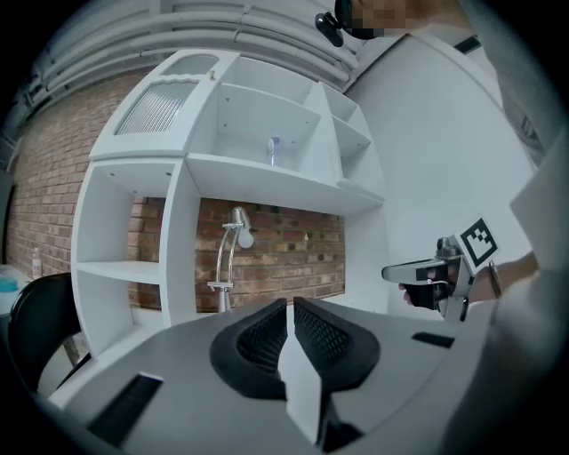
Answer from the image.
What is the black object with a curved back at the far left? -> A chair
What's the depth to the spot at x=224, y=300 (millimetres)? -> 235
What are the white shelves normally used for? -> They are used for storing or displaying things.
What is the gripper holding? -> Nothing
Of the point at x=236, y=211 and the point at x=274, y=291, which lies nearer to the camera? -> point at x=236, y=211
